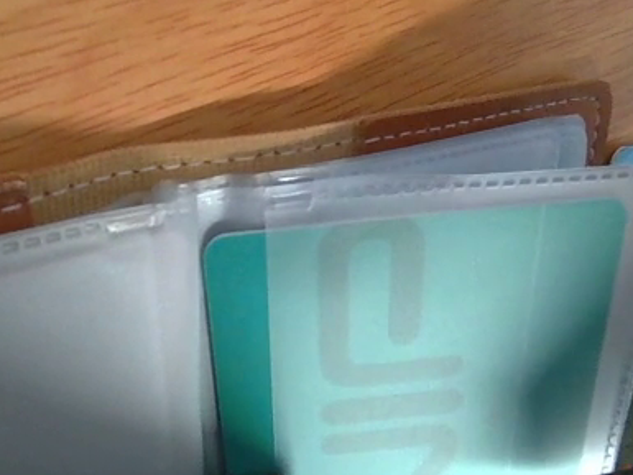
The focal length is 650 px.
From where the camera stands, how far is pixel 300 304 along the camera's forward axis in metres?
0.082

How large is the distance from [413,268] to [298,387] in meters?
0.022

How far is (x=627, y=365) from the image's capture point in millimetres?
96

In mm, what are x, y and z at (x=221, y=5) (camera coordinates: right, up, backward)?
(-11, 27, -75)

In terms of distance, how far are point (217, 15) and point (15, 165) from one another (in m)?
0.029

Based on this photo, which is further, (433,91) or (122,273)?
(433,91)

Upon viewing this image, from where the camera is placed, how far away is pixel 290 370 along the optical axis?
85 millimetres

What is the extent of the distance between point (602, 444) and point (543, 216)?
0.133 ft

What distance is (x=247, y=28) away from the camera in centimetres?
7.8

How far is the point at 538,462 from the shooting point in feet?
0.326

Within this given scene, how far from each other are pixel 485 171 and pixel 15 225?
65mm

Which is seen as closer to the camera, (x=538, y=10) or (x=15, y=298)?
(x=15, y=298)

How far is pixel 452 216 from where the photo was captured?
83 mm

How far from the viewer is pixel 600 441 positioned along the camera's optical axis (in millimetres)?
100

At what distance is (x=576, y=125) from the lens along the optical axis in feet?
0.345

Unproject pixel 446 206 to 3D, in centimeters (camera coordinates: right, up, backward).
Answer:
(1.6, 0.4, -8.2)

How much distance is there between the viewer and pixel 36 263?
0.218 ft

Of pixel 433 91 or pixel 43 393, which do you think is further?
pixel 433 91

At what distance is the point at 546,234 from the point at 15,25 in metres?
0.067

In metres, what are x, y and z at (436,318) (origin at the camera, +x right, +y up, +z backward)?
(0.016, -0.011, -0.088)

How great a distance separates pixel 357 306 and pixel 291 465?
2.6cm
